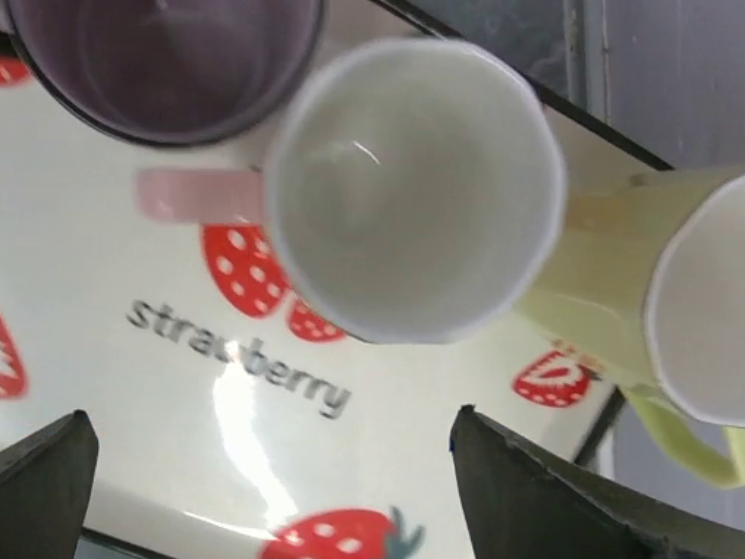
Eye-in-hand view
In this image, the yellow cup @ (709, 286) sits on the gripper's right.
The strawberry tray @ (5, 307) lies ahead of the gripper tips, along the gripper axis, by 107 millimetres.
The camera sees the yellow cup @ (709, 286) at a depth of 208 millimetres.
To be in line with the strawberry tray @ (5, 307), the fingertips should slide 117 millimetres to the left.
